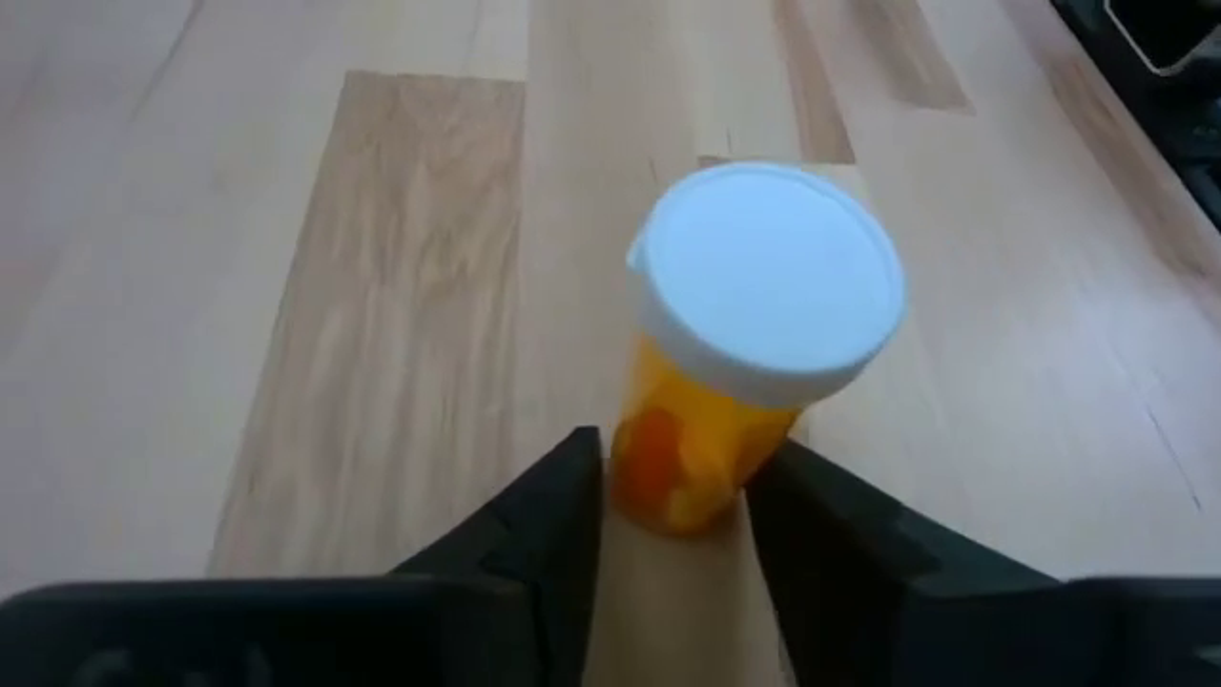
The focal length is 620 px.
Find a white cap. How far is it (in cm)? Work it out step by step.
Position in the image: (765, 260)
Endpoints: (672, 188), (856, 373)
Size in pixels = sqrt((856 - 672)**2 + (373 - 188)**2) = 261 px
True size ~ 2.6 cm
Distance from the camera = focal length * true size / size in pixels = 620 * 2.6 / 261 = 6.2 cm
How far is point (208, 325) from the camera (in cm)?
11.7
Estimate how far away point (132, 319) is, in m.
0.12
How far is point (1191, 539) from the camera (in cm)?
11.7
